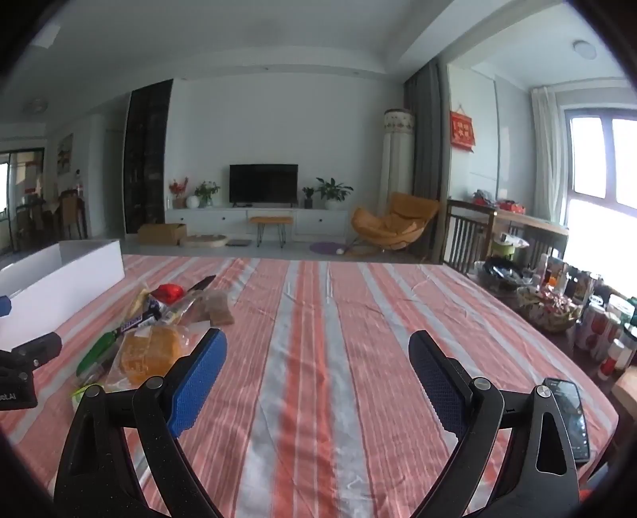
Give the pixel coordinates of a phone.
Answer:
(569,414)

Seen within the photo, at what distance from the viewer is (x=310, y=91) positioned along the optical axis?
2547mm

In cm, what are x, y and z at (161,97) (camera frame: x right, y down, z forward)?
(-208.6, -226.4, 227.8)

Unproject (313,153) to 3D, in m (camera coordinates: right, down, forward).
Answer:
(-0.022, -1.352, 2.784)

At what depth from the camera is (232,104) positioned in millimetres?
2553

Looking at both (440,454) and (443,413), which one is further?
(440,454)

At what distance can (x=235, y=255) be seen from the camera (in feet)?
7.734

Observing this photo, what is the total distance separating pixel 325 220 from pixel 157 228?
2.047 meters

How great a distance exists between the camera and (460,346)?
321 mm

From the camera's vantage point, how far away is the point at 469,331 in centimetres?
35.9

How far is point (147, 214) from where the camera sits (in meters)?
2.828

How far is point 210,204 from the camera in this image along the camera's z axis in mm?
2903

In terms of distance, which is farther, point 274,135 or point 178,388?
point 274,135

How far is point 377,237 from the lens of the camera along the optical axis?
75.61 inches

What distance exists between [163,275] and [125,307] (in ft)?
0.581

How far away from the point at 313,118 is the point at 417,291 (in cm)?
284.5

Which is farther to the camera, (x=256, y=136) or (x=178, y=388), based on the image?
(x=256, y=136)

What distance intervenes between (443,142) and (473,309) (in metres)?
2.269
